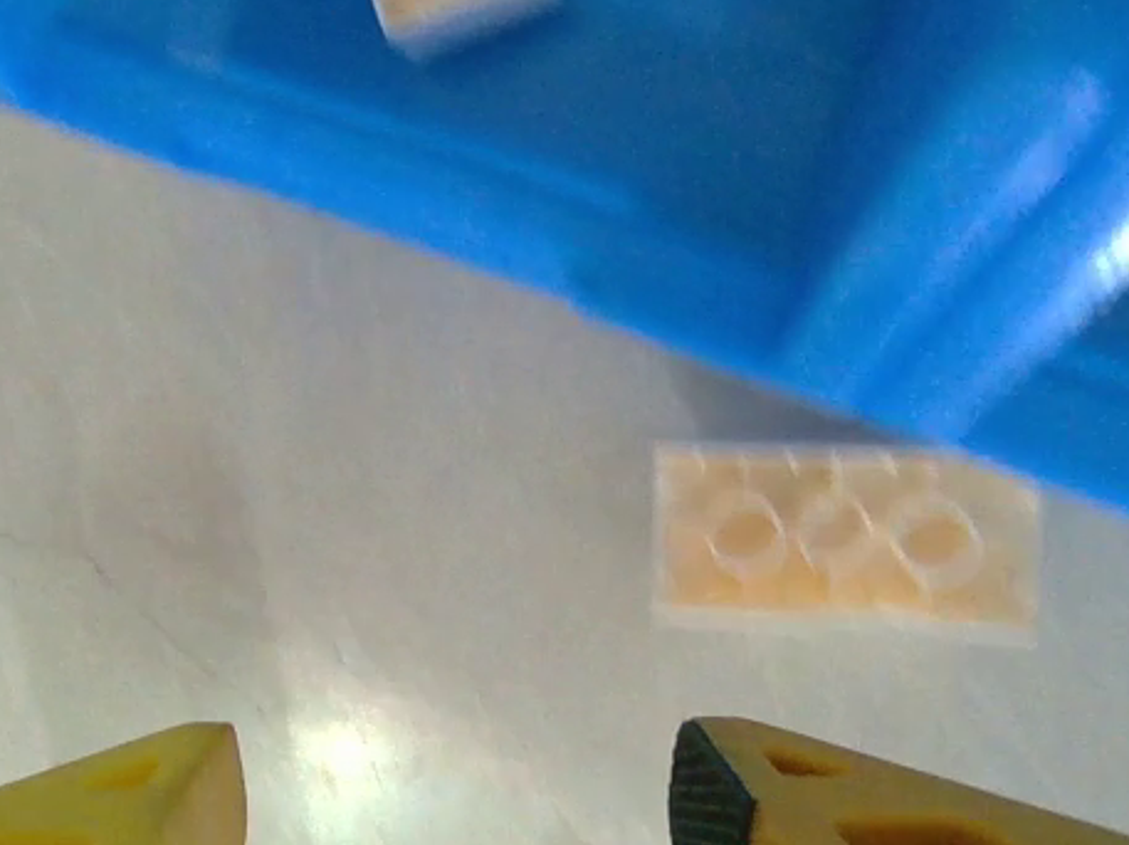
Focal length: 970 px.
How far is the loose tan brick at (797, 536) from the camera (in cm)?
16.1
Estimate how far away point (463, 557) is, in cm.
21.4
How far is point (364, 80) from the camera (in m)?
0.202
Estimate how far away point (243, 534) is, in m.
0.227
